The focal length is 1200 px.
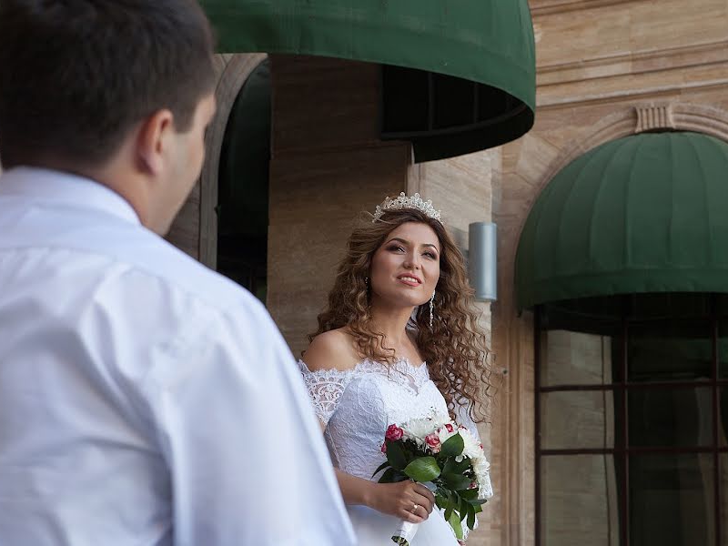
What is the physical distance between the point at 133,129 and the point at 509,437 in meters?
11.8

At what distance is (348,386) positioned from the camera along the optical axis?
15.5 ft

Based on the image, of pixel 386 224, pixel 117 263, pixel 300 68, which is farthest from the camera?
pixel 300 68

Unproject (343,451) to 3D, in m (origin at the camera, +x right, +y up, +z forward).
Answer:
(-0.08, -0.70, 4.69)

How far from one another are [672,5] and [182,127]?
12.2 m

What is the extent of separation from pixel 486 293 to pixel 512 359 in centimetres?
389

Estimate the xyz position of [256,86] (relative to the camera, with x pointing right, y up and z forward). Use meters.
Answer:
(-0.97, 1.67, 10.72)

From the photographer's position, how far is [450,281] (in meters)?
5.35

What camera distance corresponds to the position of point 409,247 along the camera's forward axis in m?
5.12

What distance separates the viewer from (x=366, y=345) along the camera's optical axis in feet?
15.9

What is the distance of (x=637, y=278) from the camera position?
11.3m

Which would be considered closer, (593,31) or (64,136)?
(64,136)

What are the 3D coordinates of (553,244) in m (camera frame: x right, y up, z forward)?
(1.91, 0.29, 12.00)

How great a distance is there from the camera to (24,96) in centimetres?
130

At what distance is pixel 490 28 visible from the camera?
6.68 meters

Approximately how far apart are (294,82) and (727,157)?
5.61m

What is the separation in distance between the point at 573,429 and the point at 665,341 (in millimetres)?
1370

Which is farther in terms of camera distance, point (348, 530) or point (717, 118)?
point (717, 118)

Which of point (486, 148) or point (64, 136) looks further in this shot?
point (486, 148)

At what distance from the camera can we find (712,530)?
486 inches

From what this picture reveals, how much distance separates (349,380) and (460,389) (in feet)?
2.28

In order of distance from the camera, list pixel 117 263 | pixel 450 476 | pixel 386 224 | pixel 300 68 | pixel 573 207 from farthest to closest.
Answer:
1. pixel 573 207
2. pixel 300 68
3. pixel 386 224
4. pixel 450 476
5. pixel 117 263

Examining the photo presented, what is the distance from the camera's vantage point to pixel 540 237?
12251 mm
